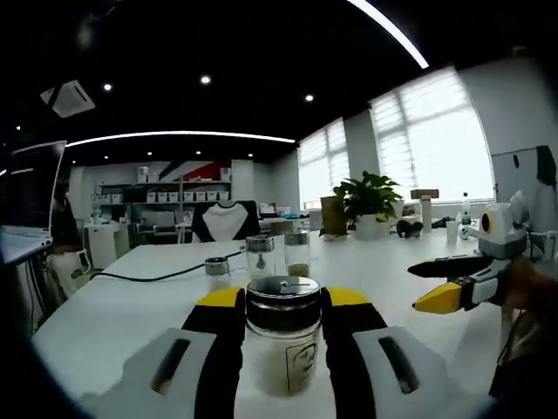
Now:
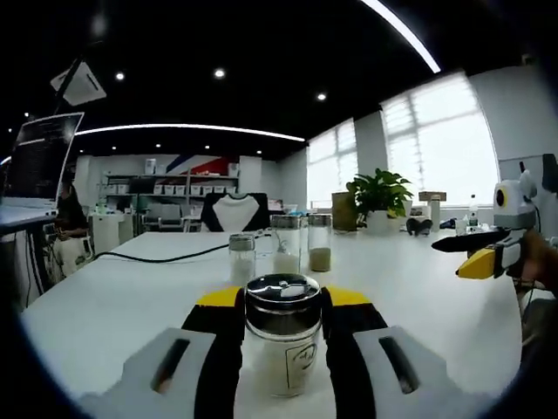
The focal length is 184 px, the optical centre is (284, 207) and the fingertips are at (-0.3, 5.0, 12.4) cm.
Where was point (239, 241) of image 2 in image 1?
[213, 267]
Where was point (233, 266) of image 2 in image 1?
[211, 288]
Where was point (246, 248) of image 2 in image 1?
[221, 272]
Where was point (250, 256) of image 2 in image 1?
[227, 278]
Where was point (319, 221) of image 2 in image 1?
[296, 240]
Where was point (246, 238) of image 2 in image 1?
[219, 264]
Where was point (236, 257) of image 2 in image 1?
[214, 280]
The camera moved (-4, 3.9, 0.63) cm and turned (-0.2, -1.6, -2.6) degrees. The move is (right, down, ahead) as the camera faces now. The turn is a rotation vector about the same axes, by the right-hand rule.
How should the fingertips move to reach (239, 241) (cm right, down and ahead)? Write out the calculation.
In image 1: (213, 267)
Lens distortion: too large to triangulate
Depth by eye ≈ 28.2 cm
Right of the camera ≈ -7.2 cm
Down from the camera ≈ 5.5 cm
Offset = (right, down, depth) − fingertips = (-7.2, 5.5, 28.2) − (-0.3, 5.0, 12.4) = (-6.9, 0.5, 15.8) cm
Between the fingers? no
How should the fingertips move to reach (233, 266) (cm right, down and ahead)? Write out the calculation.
In image 1: (211, 288)
Lens distortion: too large to triangulate
Depth by eye ≈ 28.0 cm
Right of the camera ≈ -8.4 cm
Down from the camera ≈ 9.6 cm
Offset = (right, down, depth) − fingertips = (-8.4, 9.6, 28.0) − (-0.3, 5.0, 12.4) = (-8.1, 4.6, 15.6) cm
Between the fingers? no
